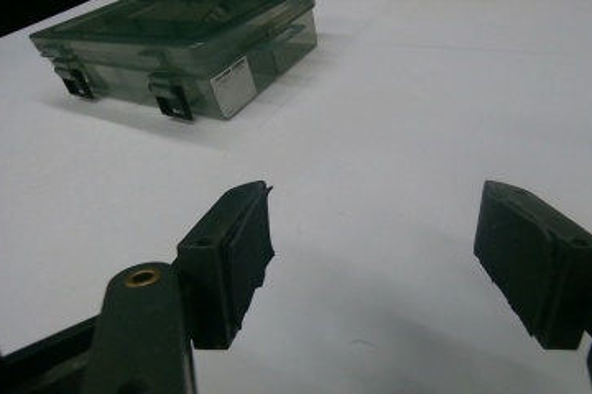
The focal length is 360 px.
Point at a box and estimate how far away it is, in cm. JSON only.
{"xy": [186, 56], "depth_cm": 21.1}
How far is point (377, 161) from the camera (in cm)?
19.3
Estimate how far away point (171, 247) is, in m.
0.170
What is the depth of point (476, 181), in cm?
17.4
